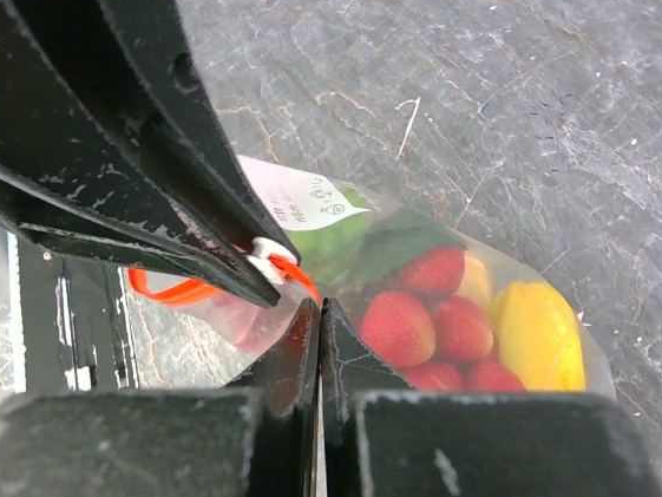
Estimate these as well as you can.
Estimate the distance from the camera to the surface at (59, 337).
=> Roughly 44.0cm.
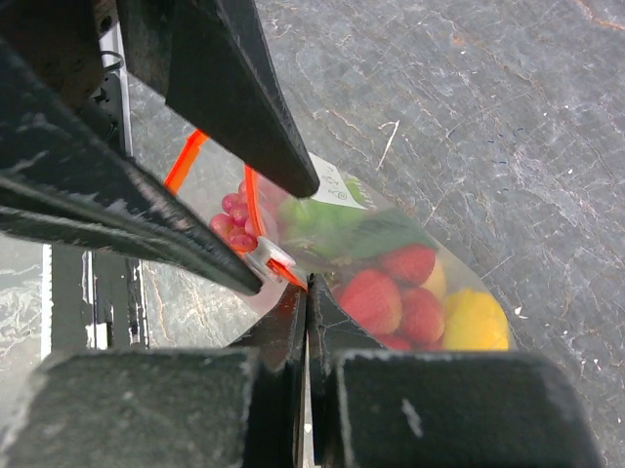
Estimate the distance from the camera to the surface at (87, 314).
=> Roughly 42.6cm.
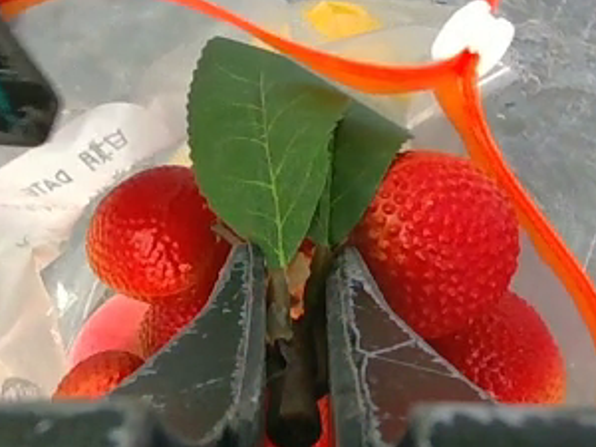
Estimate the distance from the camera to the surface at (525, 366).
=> Roughly 14.9cm.
